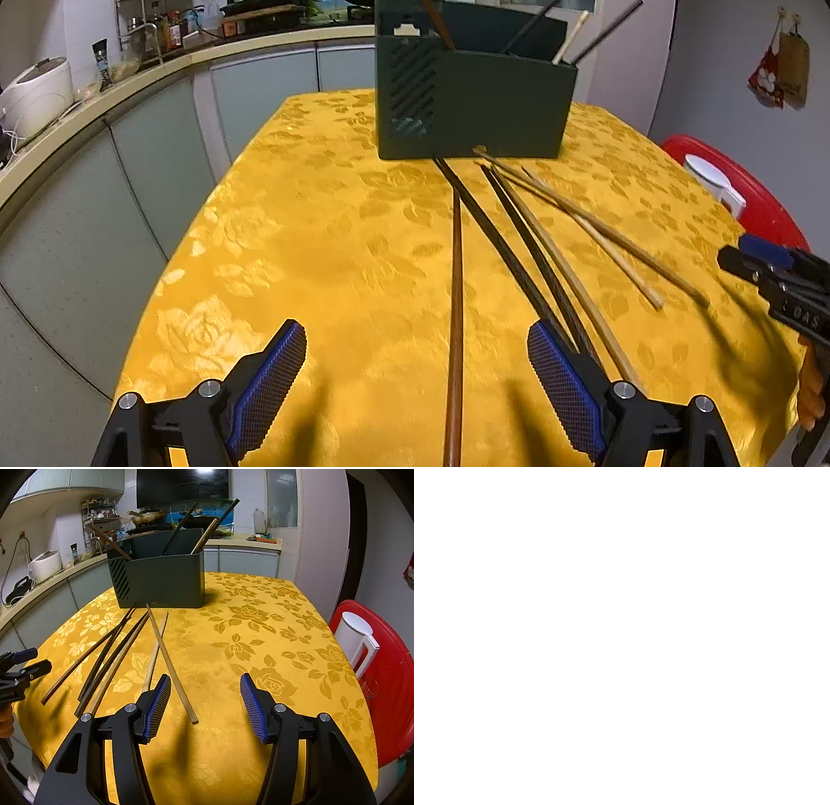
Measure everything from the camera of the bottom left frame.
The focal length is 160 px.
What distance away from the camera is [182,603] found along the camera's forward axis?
1.068 ft

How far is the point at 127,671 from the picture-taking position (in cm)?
19.5

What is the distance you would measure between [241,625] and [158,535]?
25.1 cm

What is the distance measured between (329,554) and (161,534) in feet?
2.55

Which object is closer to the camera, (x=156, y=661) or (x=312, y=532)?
(x=156, y=661)

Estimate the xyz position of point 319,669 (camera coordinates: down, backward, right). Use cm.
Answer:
(4.5, -18.5, 16.5)

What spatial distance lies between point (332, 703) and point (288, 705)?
6.8 cm

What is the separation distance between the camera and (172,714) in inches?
5.90

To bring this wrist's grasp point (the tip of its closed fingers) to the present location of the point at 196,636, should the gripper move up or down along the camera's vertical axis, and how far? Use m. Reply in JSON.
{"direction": "up", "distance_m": 0.041}

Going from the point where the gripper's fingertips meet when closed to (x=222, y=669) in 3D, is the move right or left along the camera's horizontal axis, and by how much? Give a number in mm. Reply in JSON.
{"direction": "right", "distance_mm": 20}

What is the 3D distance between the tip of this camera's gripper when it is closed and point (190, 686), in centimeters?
5.6

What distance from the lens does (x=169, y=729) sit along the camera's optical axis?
0.14m

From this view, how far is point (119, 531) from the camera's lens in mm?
1151

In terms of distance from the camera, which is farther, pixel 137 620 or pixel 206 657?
pixel 137 620

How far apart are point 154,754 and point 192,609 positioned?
27.4cm

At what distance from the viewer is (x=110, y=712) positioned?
0.14 metres

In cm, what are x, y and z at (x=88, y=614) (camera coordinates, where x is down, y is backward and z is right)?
(-6.6, -34.3, -31.6)

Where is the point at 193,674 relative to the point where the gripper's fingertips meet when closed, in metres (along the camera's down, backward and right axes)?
(0.008, -0.063, -0.016)

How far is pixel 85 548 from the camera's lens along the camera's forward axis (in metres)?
0.96

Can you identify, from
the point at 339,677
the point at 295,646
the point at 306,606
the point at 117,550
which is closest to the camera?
the point at 339,677

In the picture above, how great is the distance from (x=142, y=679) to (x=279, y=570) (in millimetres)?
998

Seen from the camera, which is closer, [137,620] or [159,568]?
[159,568]

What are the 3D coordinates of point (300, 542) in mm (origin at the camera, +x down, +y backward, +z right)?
(-445, -539, 439)

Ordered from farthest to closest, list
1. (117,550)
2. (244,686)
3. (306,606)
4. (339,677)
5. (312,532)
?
1. (312,532)
2. (306,606)
3. (117,550)
4. (339,677)
5. (244,686)

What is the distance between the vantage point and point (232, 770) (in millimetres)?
103

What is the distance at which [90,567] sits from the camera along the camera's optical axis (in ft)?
2.51

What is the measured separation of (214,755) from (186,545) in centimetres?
34.3
